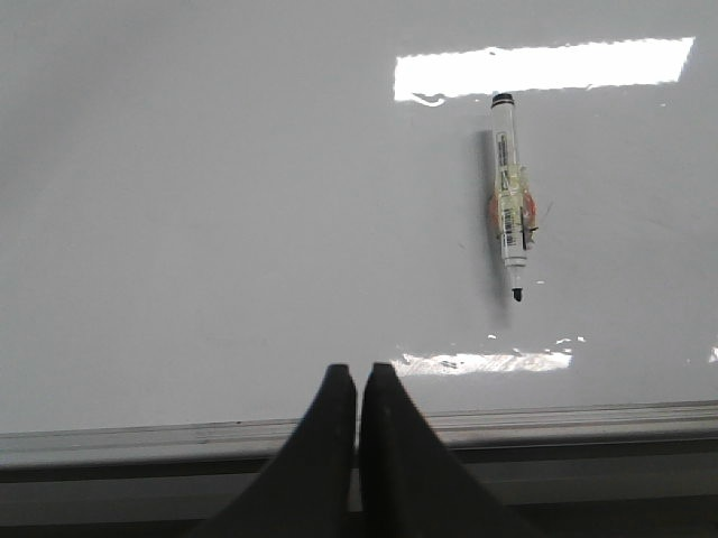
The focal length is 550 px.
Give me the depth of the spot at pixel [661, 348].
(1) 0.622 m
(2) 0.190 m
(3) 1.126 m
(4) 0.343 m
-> (4)
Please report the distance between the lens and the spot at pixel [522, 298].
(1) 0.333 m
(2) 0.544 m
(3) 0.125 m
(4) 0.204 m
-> (1)
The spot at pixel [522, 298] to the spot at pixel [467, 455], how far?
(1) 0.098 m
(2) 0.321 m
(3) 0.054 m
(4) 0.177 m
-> (1)
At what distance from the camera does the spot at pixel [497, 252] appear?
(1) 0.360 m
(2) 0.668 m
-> (1)
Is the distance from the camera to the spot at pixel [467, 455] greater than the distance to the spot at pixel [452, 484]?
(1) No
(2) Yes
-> (2)
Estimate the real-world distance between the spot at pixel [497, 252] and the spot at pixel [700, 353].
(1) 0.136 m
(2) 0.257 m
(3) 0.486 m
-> (1)
